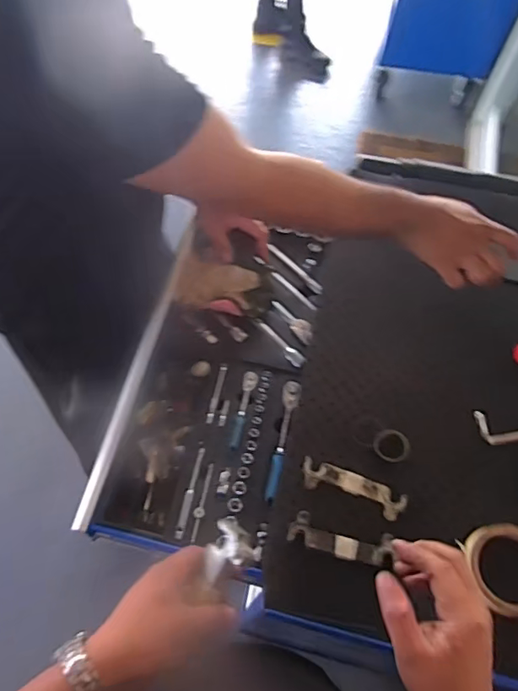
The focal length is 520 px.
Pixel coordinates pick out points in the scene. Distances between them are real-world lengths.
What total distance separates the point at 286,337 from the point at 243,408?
139 millimetres

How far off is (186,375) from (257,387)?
11.1 cm

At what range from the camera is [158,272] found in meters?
0.887

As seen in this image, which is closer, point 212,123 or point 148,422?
point 212,123

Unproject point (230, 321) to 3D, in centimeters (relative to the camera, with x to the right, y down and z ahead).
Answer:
(-4.6, -3.5, 81.1)

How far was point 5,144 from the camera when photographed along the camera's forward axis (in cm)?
59.5

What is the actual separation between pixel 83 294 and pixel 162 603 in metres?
0.541

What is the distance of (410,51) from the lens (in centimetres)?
229.2

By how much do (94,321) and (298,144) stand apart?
1.992 metres

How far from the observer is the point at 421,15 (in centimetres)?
220.5

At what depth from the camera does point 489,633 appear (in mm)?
409

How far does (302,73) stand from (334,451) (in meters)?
2.458

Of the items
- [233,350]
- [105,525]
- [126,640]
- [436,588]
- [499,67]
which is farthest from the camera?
[499,67]

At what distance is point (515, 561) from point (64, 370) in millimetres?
730

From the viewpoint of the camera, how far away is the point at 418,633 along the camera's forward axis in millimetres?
407

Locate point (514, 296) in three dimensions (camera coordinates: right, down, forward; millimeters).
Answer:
(341, -63, 751)

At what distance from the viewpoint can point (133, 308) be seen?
34.60 inches

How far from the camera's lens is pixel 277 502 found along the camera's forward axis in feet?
2.098

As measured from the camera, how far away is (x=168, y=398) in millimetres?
761

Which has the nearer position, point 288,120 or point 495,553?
point 495,553

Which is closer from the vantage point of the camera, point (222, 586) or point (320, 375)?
point (222, 586)

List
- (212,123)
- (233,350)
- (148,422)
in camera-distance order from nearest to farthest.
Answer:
(212,123), (148,422), (233,350)

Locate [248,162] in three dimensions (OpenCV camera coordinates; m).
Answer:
(-0.014, -0.200, 0.588)
